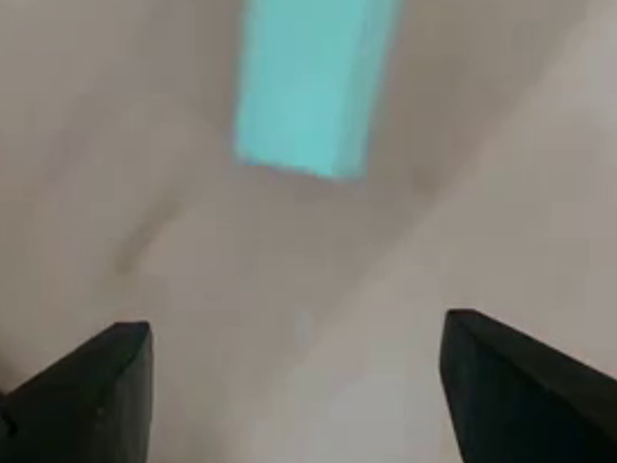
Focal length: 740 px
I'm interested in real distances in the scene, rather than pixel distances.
As the crow flies, pixel x=352, y=119 to pixel x=41, y=441 is 0.135 metres.
From where the picture was taken, pixel x=559, y=153 is about 0.209 metres away.
Looking through the camera, pixel x=550, y=423 is about 0.080 metres away.
